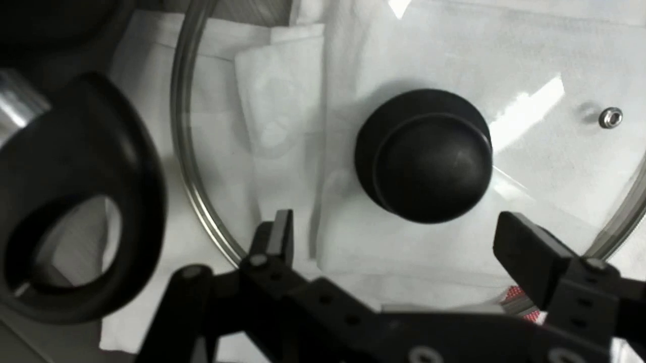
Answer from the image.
The depth of pixel (176, 101) is 19.6cm.
Out of pixel (372, 122) and pixel (41, 172), the one further from the camera is pixel (372, 122).
Pixel (80, 125) appears at a camera distance of 10.4cm.
The depth of pixel (156, 93) is 20.2cm.
Pixel (47, 175) is at a depth of 10.4cm.
Pixel (153, 280) and pixel (372, 122) are 17.5cm apart.
Relative to the camera, pixel (153, 280) sits at a depth of 24.1cm.
